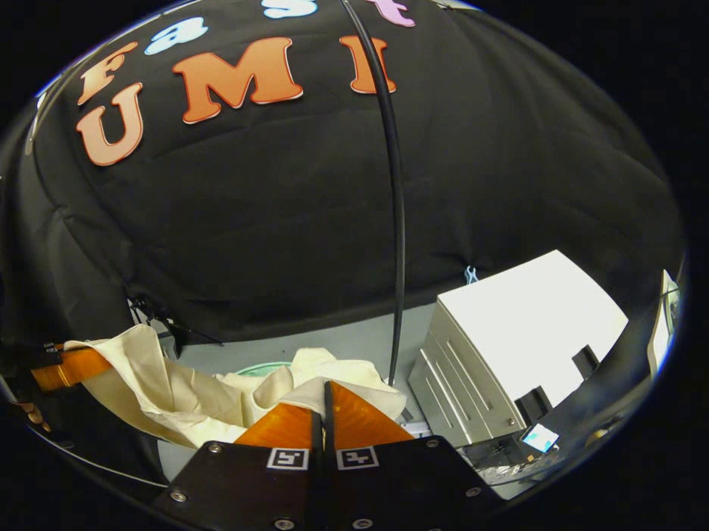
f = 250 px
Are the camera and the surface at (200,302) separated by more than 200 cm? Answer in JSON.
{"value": false}
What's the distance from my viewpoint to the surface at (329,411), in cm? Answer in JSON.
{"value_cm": 10}
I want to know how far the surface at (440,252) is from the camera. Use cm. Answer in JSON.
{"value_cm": 110}
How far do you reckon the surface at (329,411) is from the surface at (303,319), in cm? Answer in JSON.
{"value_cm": 110}
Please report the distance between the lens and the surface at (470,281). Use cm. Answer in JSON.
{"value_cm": 124}
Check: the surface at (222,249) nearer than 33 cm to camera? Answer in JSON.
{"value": false}
